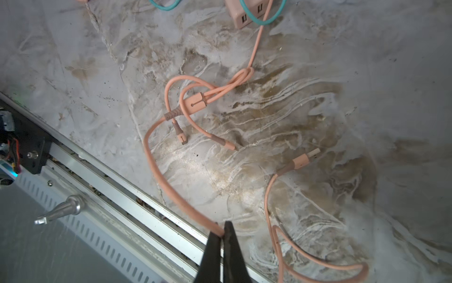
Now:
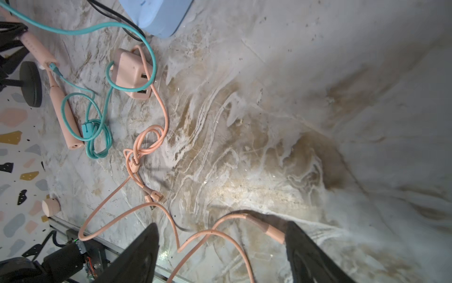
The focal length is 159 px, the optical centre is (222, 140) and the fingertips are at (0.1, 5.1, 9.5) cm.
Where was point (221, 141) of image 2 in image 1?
[294, 122]
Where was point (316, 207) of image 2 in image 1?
[337, 205]
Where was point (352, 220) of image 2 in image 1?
[354, 222]
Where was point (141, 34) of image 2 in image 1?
out of view
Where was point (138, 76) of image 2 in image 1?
[257, 3]
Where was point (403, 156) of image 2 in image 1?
[407, 201]
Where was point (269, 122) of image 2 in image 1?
[345, 133]
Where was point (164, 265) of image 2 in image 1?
[150, 192]
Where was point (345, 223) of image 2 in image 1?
[349, 222]
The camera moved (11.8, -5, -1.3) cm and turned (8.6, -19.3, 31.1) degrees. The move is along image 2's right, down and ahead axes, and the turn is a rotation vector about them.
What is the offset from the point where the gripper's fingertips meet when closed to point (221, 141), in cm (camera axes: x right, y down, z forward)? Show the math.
Same point in image 1: (294, 122)
Lens distortion: small
Corrected for the turn = (294, 122) rotated by (-8.6, 19.3, -31.1) degrees = (348, 86)
Shift in x = 348 − 221 = 127 px
Pixels from centre = 348 − 222 = 126 px
Depth = (focal length × move right − pixels from centre × move ahead) ÷ shift = (159 × 11.8 − 126 × (-1.3)) ÷ 127 = (1876.2 − (-163.8)) ÷ 127 = 2040 ÷ 127 = 16.1 cm
Right of the camera = (x − centre x) × depth ÷ focal length = (221 − 222) × 16.1 ÷ 159 = -0.1 cm
Down from the camera = (y − centre y) × depth ÷ focal length = (141 − 140) × 16.1 ÷ 159 = 0.1 cm
From the fingertips = (right, down, depth) − fingertips = (-0.1, 0.1, 16.1) − (0.1, 5.1, 9.5) = (-0.2, -5.0, 6.6) cm
Is that point where the fingertips would close? no
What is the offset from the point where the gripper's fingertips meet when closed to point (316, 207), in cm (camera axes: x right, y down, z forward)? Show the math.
Same point in image 1: (337, 205)
Lens distortion: small
Corrected for the turn = (337, 205) rotated by (-8.6, 19.3, -31.1) degrees = (501, 144)
Shift in x = 501 − 316 = 185 px
Pixels from centre = 501 − 222 = 279 px
Depth = (focal length × move right − pixels from centre × move ahead) ÷ shift = (159 × 11.8 − 279 × (-1.3)) ÷ 185 = (1876.2 − (-362.7)) ÷ 185 = 2238.9 ÷ 185 = 12.1 cm
Right of the camera ≈ 7.1 cm
Down from the camera ≈ 4.7 cm
From the fingertips = (right, down, depth) − fingertips = (7.1, 4.7, 12.1) − (0.1, 5.1, 9.5) = (7.0, -0.4, 2.6) cm
Is that point where the fingertips would close? no
